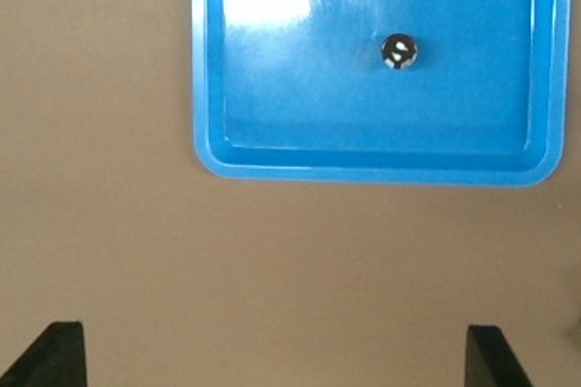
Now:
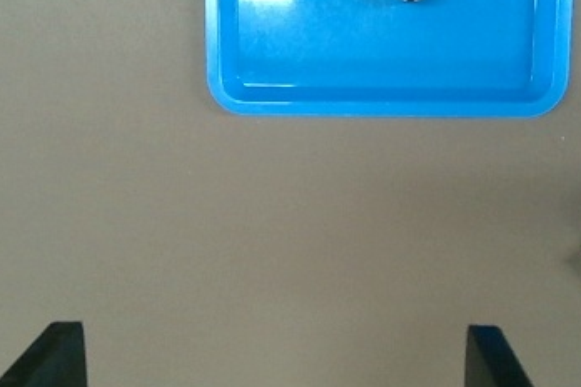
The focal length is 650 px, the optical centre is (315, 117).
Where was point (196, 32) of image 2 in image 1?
[185, 93]
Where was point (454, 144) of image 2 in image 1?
[446, 210]
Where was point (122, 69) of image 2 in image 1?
[112, 128]
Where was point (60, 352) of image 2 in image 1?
on the gripper
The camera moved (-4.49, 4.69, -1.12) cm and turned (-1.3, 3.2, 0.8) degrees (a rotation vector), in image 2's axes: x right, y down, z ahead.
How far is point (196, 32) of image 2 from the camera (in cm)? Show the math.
In image 1: (185, 93)
Lens distortion: small
Without the rotation = (185, 93) rotated by (1.3, -3.2, -0.8) degrees = (146, 80)
Shift in x = 146 - 196 = -50 px
Pixels from centre = 146 - 315 = -169 px
Depth = (focal length · move right - pixels from centre · move ahead) / shift = (650 · (-4.49) - (-169) · (-1.12)) / (-50) = (-2918.5 - 189.28) / (-50) = -3107.78 / (-50) = 62.2 cm
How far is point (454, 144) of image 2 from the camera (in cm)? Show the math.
In image 1: (446, 210)
Lens distortion: small
Without the rotation = (446, 210) rotated by (1.3, -3.2, -0.8) degrees = (409, 193)
Shift in y = 193 - 144 = 49 px
Pixels from centre = 193 - 117 = 76 px
Depth = (focal length · move down - pixels from centre · move ahead) / shift = (650 · 4.69 - 76 · (-1.12)) / 49 = (3048.5 - (-85.12)) / 49 = 3133.62 / 49 = 64.0 cm
